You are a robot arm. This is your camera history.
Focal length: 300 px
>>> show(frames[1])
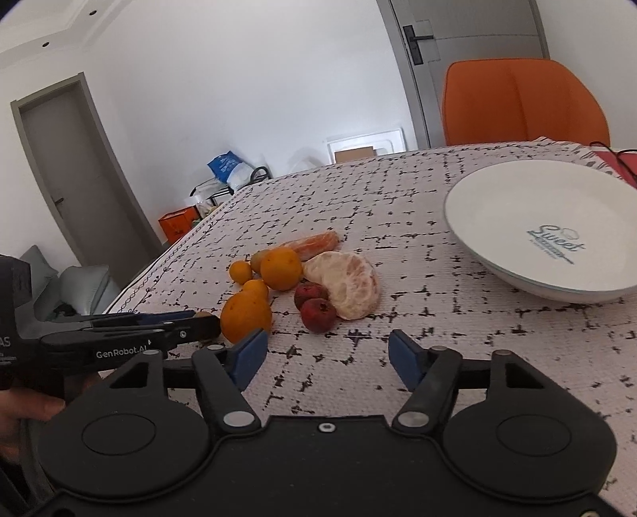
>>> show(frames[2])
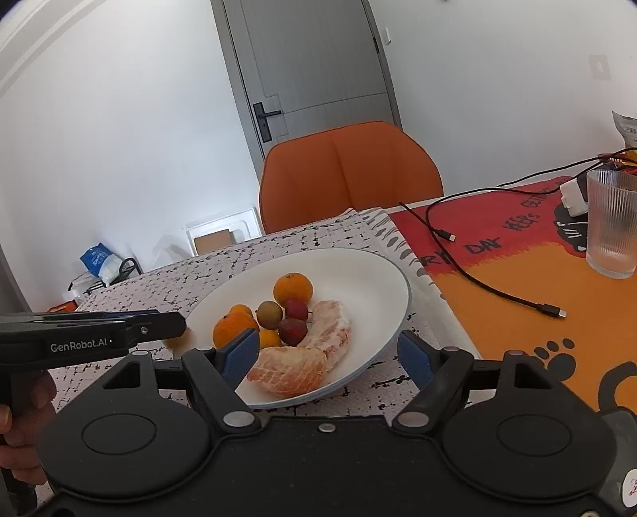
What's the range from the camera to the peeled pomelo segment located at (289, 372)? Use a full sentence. The estimated depth of the peeled pomelo segment located at (289, 372) from the camera is 184 mm.
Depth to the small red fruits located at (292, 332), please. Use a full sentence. The distance between the lens and the small red fruits located at (292, 332) is 236 mm.
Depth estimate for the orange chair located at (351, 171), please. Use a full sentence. The camera sees the orange chair located at (351, 171) at a depth of 775 mm.
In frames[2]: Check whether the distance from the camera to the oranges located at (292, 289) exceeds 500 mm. No
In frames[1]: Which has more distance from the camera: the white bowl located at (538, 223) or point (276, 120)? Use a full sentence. Comparing the white bowl located at (538, 223) and point (276, 120), the more distant object is point (276, 120).
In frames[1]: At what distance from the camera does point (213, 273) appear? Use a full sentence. The range from the camera to point (213, 273) is 328 mm.
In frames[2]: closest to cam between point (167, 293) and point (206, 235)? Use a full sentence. Looking at point (167, 293) and point (206, 235), the camera sits closer to point (167, 293).
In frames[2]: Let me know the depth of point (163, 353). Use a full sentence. The depth of point (163, 353) is 280 mm.
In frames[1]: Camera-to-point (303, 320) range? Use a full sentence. The camera's distance to point (303, 320) comes out to 205 mm.
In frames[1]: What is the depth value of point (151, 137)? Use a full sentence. The camera is separated from point (151, 137) by 2003 mm.
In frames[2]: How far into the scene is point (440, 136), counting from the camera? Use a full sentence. The camera's distance to point (440, 136) comes out to 1157 mm.
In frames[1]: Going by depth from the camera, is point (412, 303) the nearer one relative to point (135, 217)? Yes
